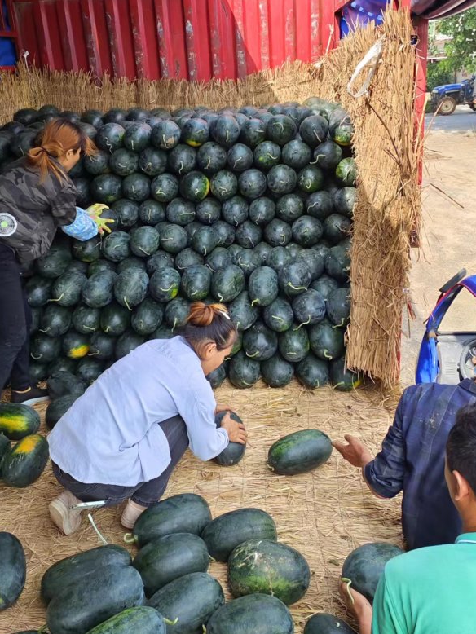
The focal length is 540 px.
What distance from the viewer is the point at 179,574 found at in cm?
239

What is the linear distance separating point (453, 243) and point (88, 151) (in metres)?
6.85

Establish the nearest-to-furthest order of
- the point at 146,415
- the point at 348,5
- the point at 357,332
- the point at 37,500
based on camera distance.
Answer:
the point at 146,415 < the point at 37,500 < the point at 357,332 < the point at 348,5

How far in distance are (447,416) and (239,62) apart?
563cm

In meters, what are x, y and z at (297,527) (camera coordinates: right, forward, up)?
(0.31, 2.99, -1.11)

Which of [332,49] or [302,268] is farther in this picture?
[332,49]

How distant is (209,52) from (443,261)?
178 inches

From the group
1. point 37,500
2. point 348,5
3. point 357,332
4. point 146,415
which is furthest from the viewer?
point 348,5

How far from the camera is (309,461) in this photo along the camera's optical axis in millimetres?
3334

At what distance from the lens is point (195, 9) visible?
632 centimetres

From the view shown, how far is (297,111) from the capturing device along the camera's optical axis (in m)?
4.67

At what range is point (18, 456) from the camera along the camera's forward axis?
3.22 m

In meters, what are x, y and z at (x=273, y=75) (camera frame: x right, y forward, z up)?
(0.41, 6.15, 2.80)

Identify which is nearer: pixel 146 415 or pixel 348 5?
pixel 146 415

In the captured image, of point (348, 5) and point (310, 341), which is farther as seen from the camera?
point (348, 5)

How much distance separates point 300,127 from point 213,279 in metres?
1.52

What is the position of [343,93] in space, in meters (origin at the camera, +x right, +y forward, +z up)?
(0.94, 4.75, 1.99)

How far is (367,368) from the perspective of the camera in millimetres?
4164

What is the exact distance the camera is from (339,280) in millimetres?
4451

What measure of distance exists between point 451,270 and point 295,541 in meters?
5.94

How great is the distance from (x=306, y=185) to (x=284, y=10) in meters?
3.29

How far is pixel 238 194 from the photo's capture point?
182 inches

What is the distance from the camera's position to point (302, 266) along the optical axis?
4.27m
